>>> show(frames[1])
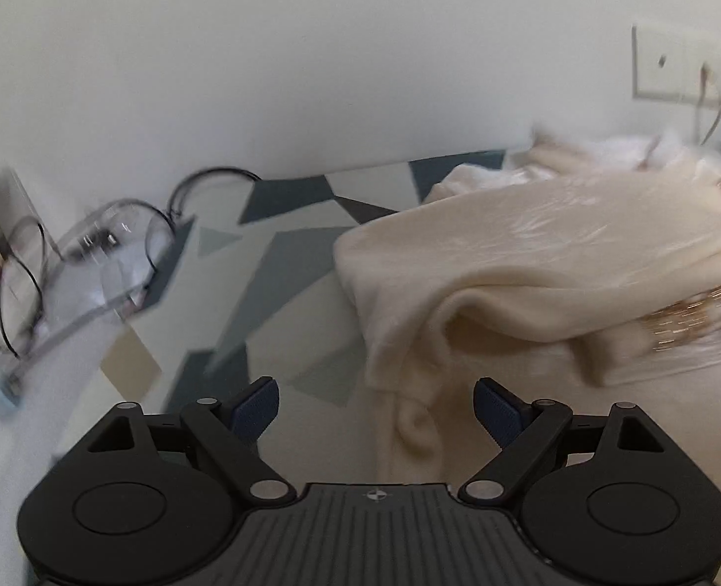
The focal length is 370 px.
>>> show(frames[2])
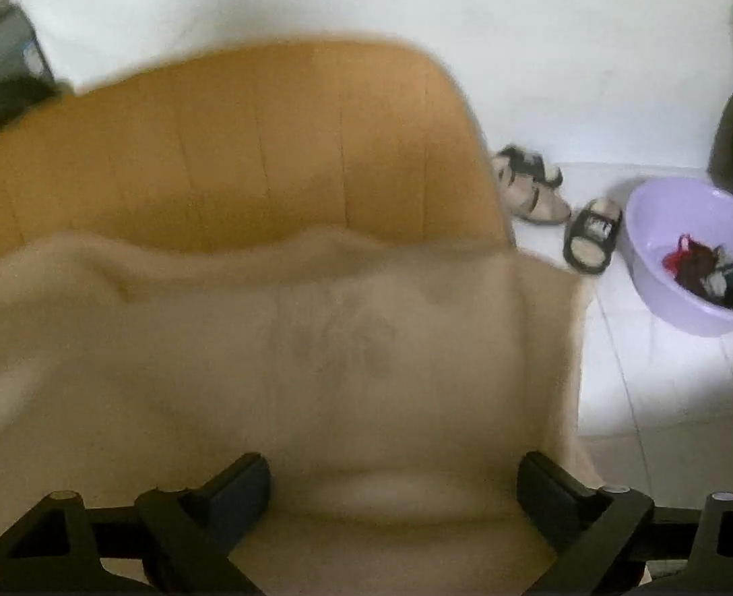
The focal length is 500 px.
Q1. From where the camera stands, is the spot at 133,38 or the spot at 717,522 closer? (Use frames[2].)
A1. The spot at 717,522

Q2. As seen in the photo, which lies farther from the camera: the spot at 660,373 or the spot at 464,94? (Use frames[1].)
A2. The spot at 464,94

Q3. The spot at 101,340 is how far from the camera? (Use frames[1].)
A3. About 289mm

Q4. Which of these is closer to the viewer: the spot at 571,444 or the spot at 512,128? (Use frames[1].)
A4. The spot at 571,444

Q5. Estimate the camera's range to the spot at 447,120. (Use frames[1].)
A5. About 376mm

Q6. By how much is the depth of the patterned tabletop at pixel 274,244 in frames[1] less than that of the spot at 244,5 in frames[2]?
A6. 671mm

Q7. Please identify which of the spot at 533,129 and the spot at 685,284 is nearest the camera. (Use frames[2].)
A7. The spot at 685,284

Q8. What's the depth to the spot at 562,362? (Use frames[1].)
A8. About 162mm

